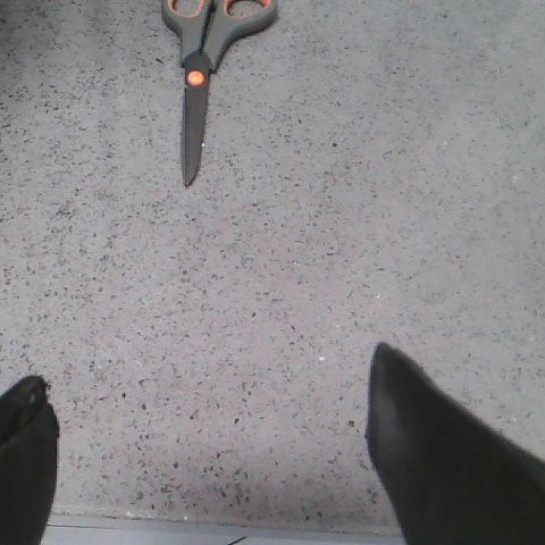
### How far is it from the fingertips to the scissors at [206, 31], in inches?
12.6 inches

